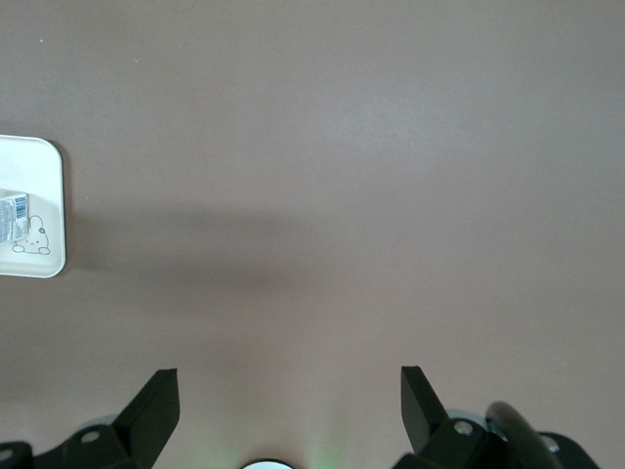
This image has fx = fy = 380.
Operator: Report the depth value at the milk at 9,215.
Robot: Around 0.553 m.
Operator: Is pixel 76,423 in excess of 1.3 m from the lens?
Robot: Nope.
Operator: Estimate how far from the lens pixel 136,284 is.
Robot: Around 0.615 m.
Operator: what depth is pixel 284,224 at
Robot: Around 0.595 m.
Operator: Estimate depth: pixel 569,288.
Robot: Around 0.609 m.
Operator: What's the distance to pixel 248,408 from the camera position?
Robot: Around 0.655 m.
